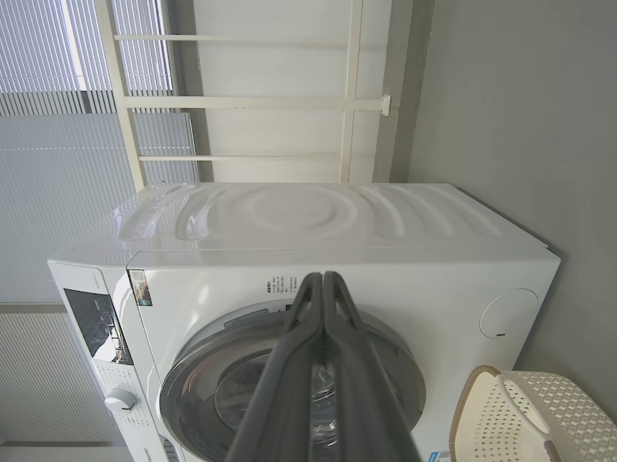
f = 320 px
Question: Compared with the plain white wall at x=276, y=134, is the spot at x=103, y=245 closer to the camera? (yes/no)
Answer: yes

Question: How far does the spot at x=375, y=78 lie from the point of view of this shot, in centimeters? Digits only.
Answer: 113.2

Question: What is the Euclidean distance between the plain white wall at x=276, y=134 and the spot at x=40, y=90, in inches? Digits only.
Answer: 32.5

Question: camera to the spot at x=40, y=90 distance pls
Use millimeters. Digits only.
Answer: 1058

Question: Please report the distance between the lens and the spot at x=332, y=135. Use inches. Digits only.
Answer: 46.4

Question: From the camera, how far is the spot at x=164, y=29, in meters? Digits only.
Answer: 0.983

